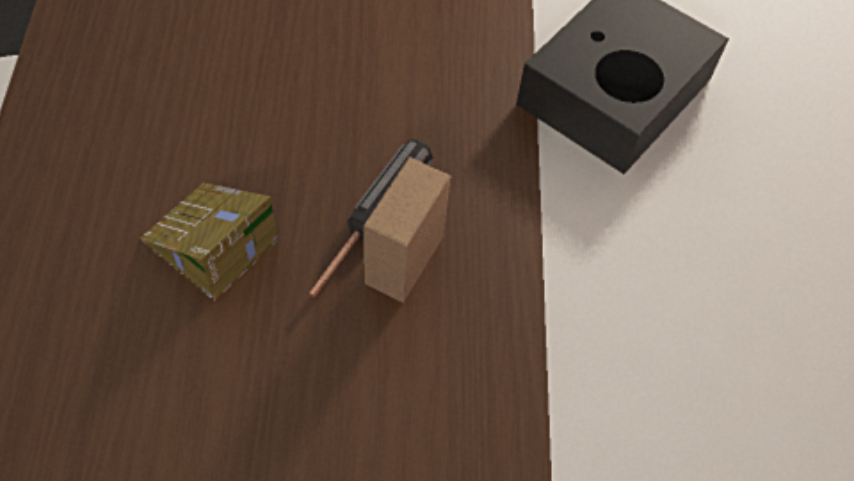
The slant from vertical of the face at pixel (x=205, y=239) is 54°.
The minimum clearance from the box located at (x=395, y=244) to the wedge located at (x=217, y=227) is 5.1 cm.
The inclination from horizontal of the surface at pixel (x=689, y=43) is 0°.
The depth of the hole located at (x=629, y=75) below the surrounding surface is 2.9 cm.
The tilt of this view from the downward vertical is 31°.
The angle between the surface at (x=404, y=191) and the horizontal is 0°.
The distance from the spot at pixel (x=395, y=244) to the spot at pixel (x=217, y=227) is 8.8 cm.
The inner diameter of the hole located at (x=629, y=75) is 3.6 cm.
